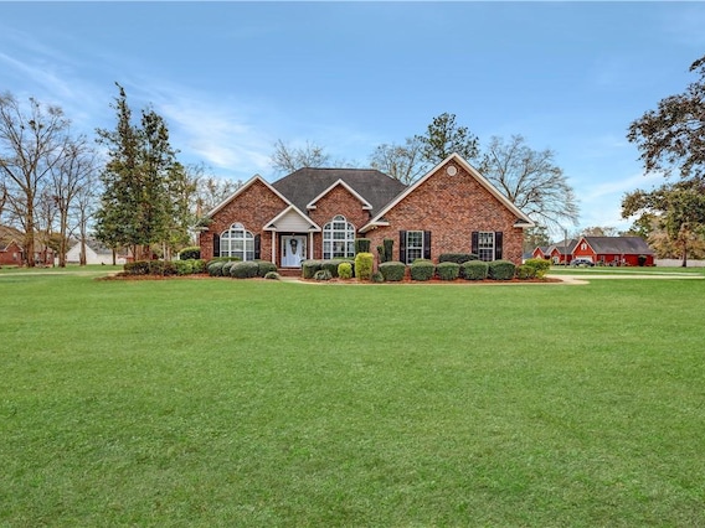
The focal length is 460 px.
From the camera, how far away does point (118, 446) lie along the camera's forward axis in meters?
3.49

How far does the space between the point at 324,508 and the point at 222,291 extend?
1316 centimetres

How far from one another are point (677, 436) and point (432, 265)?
17094 mm

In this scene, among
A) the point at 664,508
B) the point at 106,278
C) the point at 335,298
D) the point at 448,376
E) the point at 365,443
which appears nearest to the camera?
the point at 664,508

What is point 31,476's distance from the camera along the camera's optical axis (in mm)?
3011

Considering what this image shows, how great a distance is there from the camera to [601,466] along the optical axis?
3180 mm

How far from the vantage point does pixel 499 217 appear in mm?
24158

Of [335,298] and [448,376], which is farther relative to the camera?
[335,298]

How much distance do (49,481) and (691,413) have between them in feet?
16.8

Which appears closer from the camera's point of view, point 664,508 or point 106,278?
point 664,508

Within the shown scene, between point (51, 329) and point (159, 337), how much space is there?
7.72 feet

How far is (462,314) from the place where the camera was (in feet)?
33.0

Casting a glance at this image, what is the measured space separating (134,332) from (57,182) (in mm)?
44541

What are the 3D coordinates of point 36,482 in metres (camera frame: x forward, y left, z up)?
(2.94, 2.03, -1.41)

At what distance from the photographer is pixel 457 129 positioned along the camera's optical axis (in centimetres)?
3984

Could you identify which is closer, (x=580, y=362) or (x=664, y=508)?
(x=664, y=508)

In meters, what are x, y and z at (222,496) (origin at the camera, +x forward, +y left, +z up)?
(2.80, 0.79, -1.42)

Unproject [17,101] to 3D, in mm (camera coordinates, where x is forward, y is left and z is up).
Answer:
(34871, 25570, 12482)

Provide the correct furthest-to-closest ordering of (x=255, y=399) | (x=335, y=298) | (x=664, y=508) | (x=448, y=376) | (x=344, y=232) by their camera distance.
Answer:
(x=344, y=232), (x=335, y=298), (x=448, y=376), (x=255, y=399), (x=664, y=508)

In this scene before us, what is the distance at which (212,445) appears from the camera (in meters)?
3.51

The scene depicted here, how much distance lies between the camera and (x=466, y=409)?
14.0ft

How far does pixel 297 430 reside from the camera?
376 cm

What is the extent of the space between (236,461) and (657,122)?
2583 cm
